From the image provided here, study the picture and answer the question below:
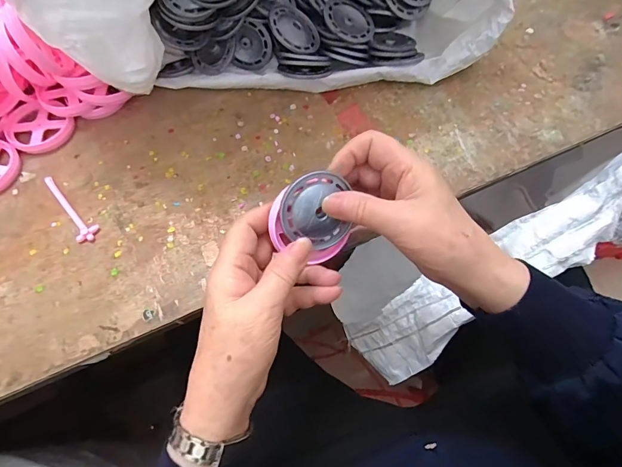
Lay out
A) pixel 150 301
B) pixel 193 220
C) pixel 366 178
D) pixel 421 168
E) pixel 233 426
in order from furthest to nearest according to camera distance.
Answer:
1. pixel 193 220
2. pixel 150 301
3. pixel 366 178
4. pixel 421 168
5. pixel 233 426

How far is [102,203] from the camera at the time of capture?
352 mm

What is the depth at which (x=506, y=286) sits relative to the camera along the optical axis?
0.786ft

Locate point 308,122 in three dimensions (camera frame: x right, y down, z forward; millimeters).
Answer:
(-3, -120, 395)

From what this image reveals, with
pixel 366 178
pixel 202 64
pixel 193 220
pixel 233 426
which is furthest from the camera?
pixel 202 64

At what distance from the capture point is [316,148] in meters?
0.380

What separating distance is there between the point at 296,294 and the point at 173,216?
0.153m

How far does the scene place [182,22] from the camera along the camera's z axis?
34.8 cm

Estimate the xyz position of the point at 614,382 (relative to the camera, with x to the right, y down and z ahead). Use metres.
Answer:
(0.198, 0.097, 0.239)

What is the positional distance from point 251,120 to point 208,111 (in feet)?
0.162

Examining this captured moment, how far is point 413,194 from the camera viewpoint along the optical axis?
24.3cm

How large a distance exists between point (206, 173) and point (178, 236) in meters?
0.072

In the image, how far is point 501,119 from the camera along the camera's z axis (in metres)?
0.398

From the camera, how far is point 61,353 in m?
0.291

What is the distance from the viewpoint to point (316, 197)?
26.1cm

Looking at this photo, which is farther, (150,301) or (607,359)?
(150,301)

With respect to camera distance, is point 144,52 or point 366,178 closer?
point 366,178

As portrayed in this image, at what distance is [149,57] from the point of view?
13.49 inches

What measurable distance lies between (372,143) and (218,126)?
0.666 feet

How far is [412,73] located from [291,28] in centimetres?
13.5

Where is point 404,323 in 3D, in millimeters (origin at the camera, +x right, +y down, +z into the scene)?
(103, 99, 405)

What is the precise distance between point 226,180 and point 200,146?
0.168ft
